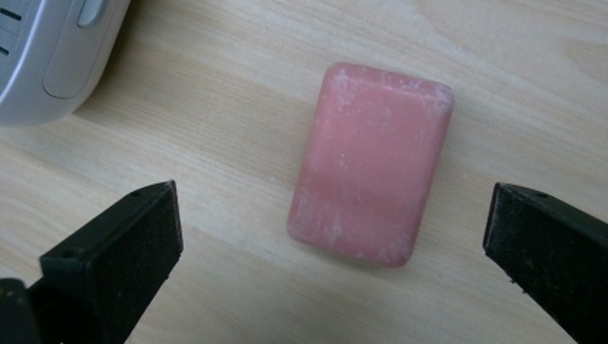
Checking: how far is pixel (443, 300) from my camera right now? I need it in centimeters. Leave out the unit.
14.9

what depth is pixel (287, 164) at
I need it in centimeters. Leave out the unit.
15.8

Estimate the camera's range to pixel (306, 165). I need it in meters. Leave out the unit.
0.128

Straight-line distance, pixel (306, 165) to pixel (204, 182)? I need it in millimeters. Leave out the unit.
65

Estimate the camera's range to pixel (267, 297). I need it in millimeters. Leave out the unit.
161

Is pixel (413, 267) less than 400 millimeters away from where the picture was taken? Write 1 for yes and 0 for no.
1

